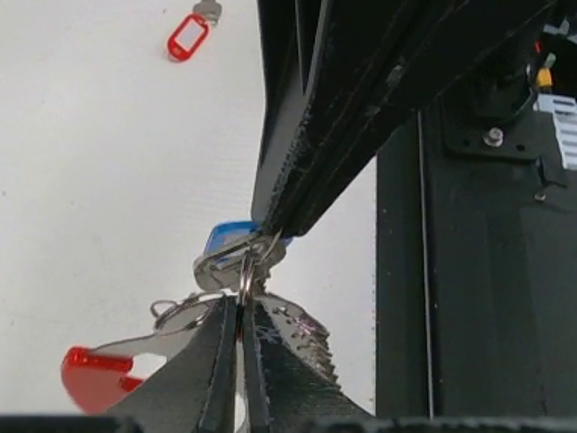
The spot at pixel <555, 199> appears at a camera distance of 43 centimetres.
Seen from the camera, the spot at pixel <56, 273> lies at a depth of 37 centimetres.
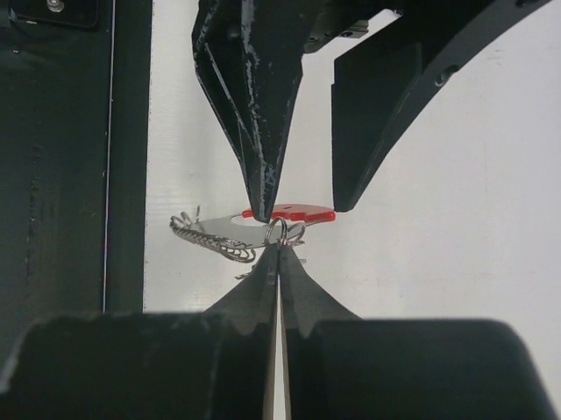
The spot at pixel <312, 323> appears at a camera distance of 7 centimetres.
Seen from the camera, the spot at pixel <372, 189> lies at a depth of 42 centimetres.
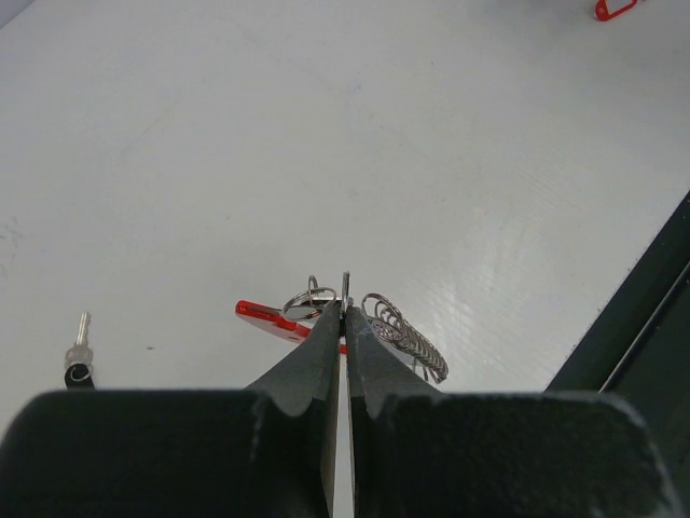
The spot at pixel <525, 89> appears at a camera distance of 41 centimetres.
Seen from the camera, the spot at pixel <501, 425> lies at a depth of 3 centimetres.
